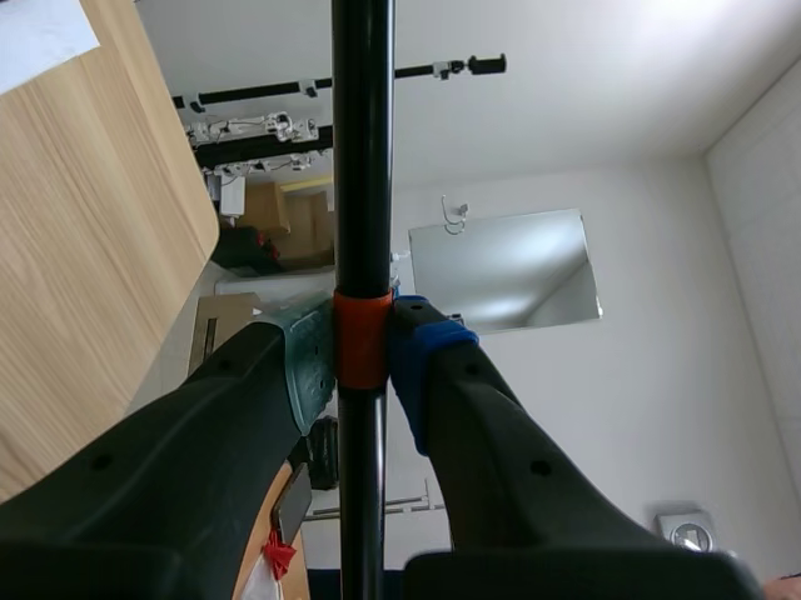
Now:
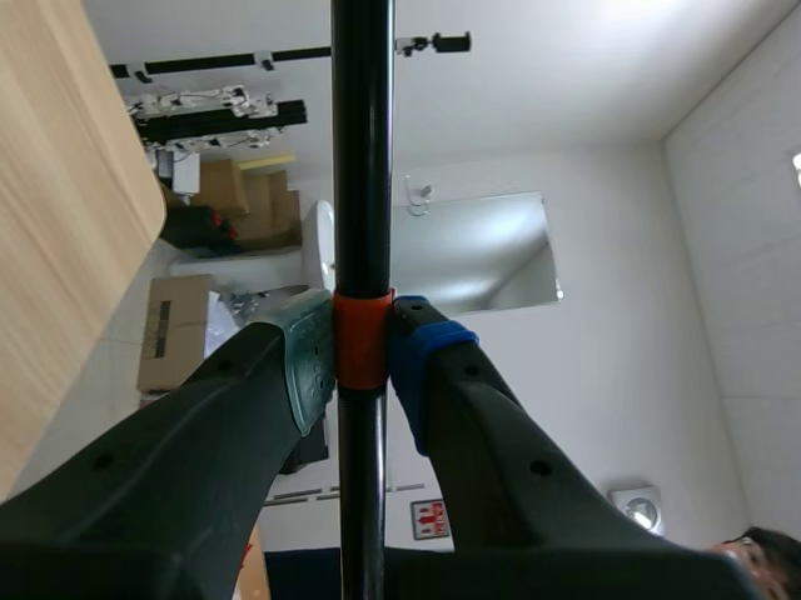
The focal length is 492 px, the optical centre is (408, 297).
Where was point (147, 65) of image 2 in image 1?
[200, 96]
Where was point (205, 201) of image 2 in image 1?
[250, 222]
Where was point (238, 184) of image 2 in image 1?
[280, 205]
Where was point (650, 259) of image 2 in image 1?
[694, 275]
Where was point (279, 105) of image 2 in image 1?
[320, 129]
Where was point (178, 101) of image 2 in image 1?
[226, 129]
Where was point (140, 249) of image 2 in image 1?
[197, 265]
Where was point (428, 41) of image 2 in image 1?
[464, 64]
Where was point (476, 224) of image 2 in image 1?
[513, 242]
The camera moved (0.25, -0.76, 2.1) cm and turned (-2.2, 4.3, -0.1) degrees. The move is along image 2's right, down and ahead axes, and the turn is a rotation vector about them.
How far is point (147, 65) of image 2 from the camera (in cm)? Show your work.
Match in image 1: (200, 96)
Lens distortion: small
With the camera's turn undone = (200, 96) rotated by (2.2, -4.3, 0.1) degrees = (151, 65)
Shift in x = 151 − 147 = 4 px, too small to triangulate
Estimated depth ≈ 95.0 cm
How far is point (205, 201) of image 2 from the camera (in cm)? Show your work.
Match in image 1: (250, 222)
Lens distortion: small
With the camera's turn undone = (250, 222) rotated by (2.2, -4.3, 0.1) degrees = (207, 200)
Shift in x = 207 − 205 = 2 px, too small to triangulate
Estimated depth ≈ 207.5 cm
